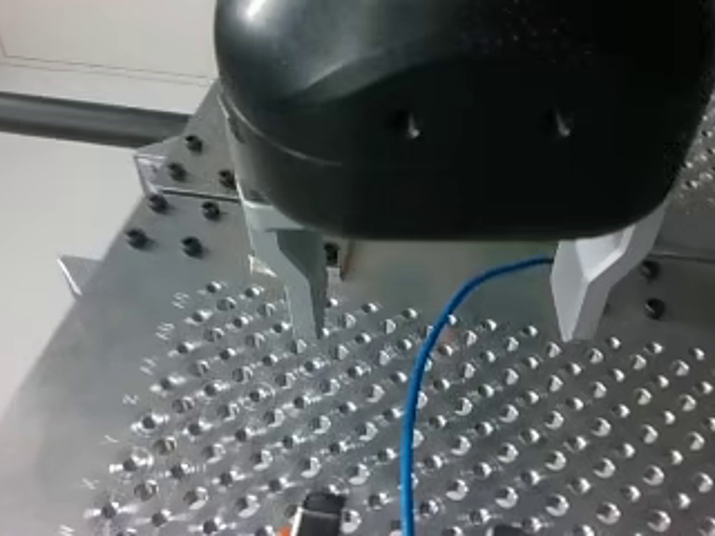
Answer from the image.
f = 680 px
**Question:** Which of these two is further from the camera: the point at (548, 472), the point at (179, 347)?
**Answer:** the point at (179, 347)

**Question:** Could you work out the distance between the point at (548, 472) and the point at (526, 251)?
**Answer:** 5.3 inches

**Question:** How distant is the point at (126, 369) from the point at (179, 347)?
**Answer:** 1.0 inches

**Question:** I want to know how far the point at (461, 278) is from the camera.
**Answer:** 14.0 inches

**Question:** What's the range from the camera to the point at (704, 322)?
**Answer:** 13.2 inches

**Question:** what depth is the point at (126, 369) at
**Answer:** 12.3 inches

